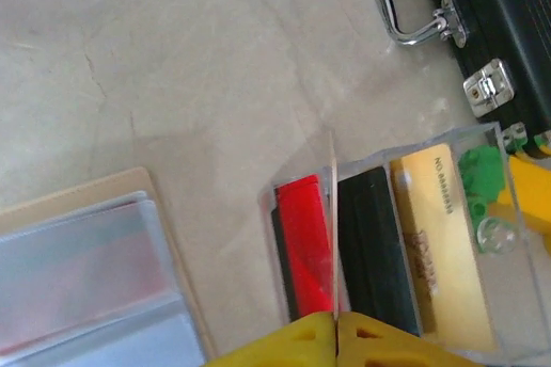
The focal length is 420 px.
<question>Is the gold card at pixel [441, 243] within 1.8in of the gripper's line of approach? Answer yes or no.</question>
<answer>No.</answer>
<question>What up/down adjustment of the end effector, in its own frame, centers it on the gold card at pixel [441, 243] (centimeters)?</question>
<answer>3.3cm down.</answer>
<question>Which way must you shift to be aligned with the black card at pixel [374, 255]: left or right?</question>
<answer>Right.</answer>
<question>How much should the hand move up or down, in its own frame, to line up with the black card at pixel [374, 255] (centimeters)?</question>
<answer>5.1cm down.</answer>
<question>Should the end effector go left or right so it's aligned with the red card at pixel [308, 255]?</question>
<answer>Left.</answer>
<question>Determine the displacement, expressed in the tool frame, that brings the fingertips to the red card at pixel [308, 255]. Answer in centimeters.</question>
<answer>1.4cm left; 6.0cm down; 11.2cm forward.</answer>
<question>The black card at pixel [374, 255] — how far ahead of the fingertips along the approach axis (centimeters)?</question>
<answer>Roughly 10.0cm.</answer>
